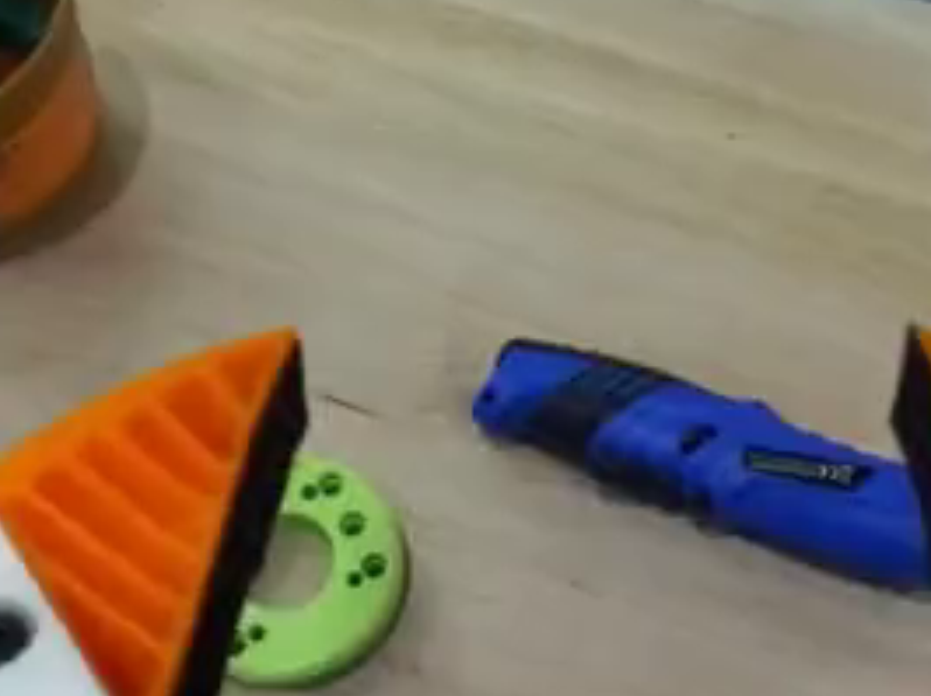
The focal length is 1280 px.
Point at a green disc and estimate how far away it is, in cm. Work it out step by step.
Pixel: (302, 641)
Edge pixels: (294, 685), (365, 484)
Apparent size = √((365 − 294)² + (685 − 484)²) = 213 px
Physical size ≈ 7.8 cm
Distance from the camera = focal length × physical size / apparent size = 1280 × 7.8 / 213 = 46.9 cm
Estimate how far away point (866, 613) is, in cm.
49.8
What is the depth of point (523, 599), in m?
0.496
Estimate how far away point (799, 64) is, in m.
0.631
